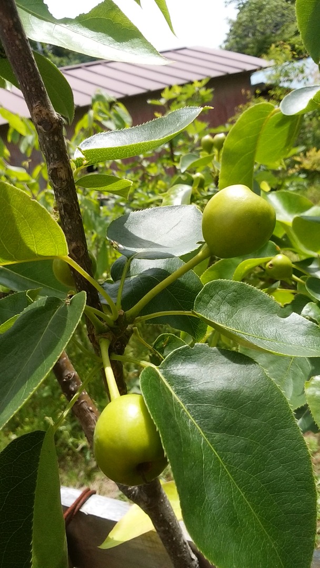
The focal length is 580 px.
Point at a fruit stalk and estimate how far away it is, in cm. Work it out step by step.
Location: (168, 282)
Edge pixels: (127, 317), (208, 249)
Size in the image = √((208 - 127)² + (317 - 249)²) = 106 px
Real size ≈ 4.6 cm
Depth = focal length · real size / size in the image = 580 · 4.6 / 106 = 25.2 cm
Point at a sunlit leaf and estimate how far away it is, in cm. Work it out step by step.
Location: (135, 137)
Edge pixels: (75, 158), (203, 109)
Size in the image = √((203 - 75)² + (158 - 109)²) = 137 px
Real size ≈ 5.6 cm
Depth = focal length · real size / size in the image = 580 · 5.6 / 137 = 23.7 cm
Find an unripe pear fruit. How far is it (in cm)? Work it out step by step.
Location: (128, 442)
Edge pixels: (118, 396), (137, 484)
Size in the image = √((137 - 118)² + (484 - 396)²) = 90 px
Real size ≈ 3.2 cm
Depth = focal length · real size / size in the image = 580 · 3.2 / 90 = 20.6 cm
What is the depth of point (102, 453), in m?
0.208
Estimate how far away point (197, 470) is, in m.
0.202
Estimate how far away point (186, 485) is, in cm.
19.6
